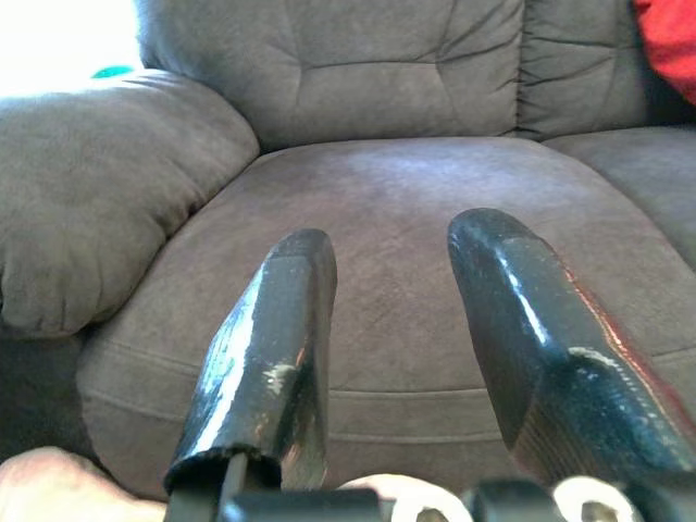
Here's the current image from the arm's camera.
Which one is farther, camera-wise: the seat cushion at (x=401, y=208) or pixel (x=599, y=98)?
pixel (x=599, y=98)

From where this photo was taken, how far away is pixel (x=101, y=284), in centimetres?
~31.6cm

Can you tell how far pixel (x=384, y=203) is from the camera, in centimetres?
~41.4cm

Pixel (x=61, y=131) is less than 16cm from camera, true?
no

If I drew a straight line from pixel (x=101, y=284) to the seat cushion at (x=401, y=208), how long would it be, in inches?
~10.0in

